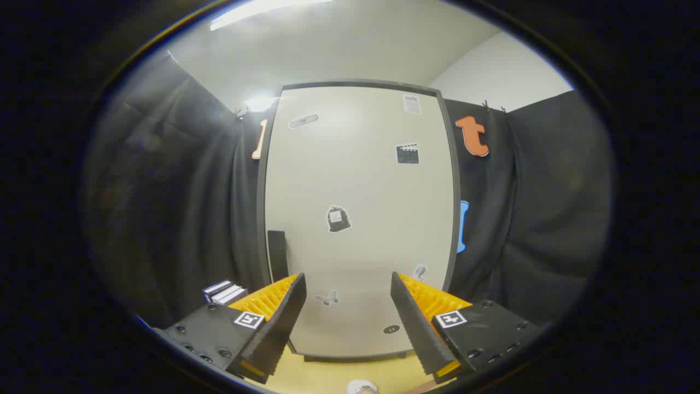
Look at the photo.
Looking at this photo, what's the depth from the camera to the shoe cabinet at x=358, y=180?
0.238 meters
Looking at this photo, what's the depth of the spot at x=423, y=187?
0.245 meters
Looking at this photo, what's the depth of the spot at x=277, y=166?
0.230 meters
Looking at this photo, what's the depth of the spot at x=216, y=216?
0.695 meters
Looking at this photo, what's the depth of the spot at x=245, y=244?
0.776 meters
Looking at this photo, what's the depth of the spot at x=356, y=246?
0.235 meters
